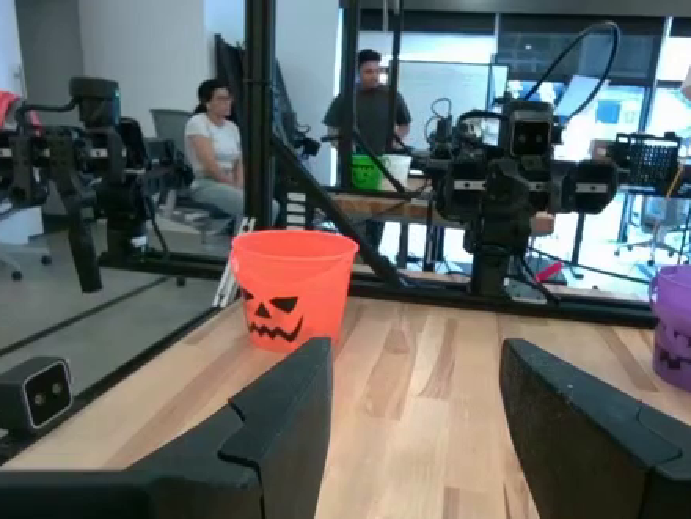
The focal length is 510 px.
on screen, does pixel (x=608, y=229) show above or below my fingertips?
Above.
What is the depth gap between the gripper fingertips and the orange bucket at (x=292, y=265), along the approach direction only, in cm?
41.6 centimeters.
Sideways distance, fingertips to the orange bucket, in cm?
Left 10.5 centimeters.
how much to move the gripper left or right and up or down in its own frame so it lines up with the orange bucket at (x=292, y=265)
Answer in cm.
Left 10.5 centimeters, down 11.8 centimeters.
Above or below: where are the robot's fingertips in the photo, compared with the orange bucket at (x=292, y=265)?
Below.
